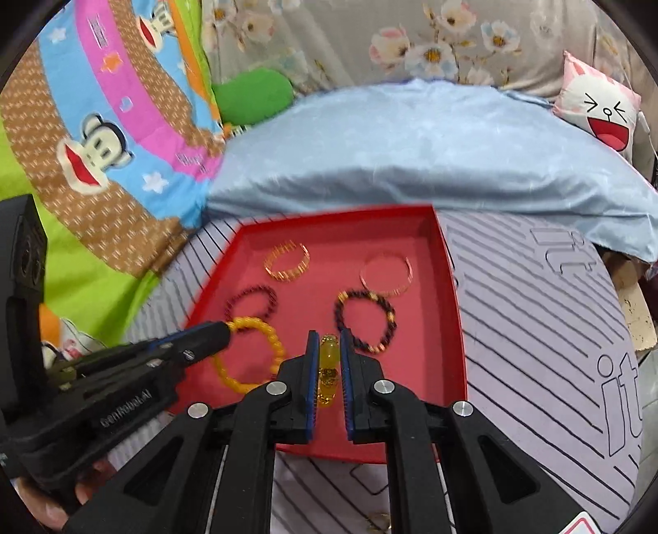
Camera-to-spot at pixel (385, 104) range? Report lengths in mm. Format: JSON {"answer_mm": 671}
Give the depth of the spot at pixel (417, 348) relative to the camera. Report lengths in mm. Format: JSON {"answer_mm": 203}
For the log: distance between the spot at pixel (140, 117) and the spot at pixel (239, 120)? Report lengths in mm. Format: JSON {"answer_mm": 473}
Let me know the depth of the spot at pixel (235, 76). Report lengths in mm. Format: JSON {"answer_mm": 802}
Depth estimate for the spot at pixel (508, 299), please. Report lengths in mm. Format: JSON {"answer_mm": 206}
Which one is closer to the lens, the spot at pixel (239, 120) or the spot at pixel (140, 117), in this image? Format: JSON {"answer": "spot at pixel (140, 117)"}
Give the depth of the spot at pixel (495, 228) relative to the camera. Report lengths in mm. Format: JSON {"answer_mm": 272}
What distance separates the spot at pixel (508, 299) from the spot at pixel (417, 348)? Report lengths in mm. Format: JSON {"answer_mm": 109}
